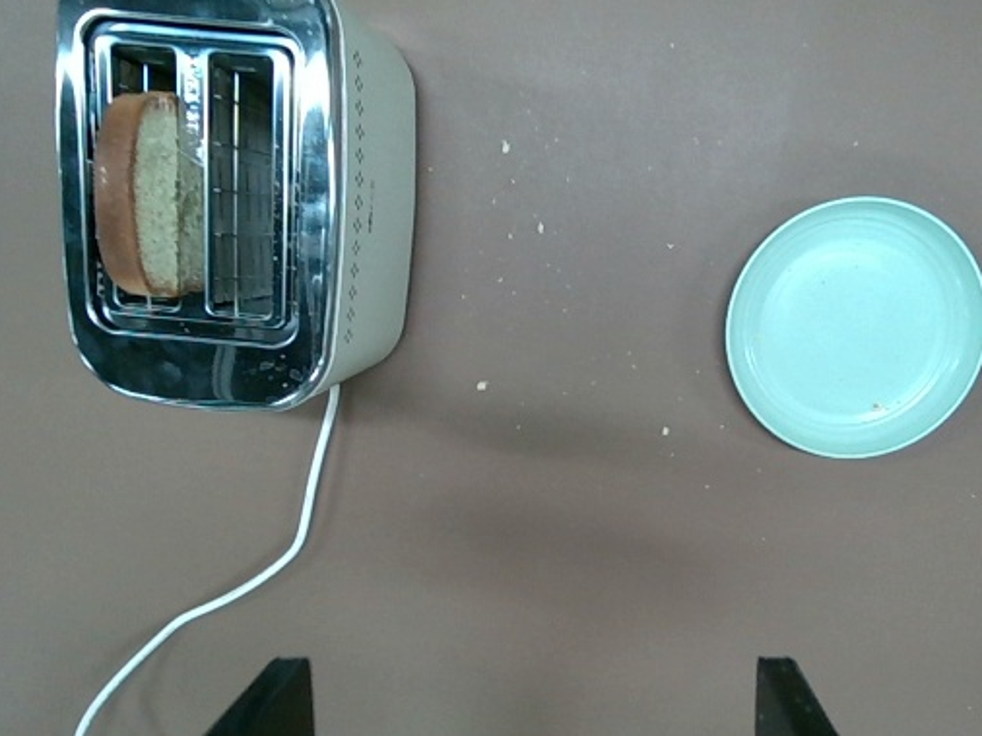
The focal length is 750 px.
Suppose a toy car drives from the toaster straight to the photo's left side. Does it have to cross the middle of the photo? Format: JSON
Answer:
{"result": "no"}
From which side should air be blown at the toaster to move it toward the photo's middle, right or left? Format: JSON
Answer:
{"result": "left"}
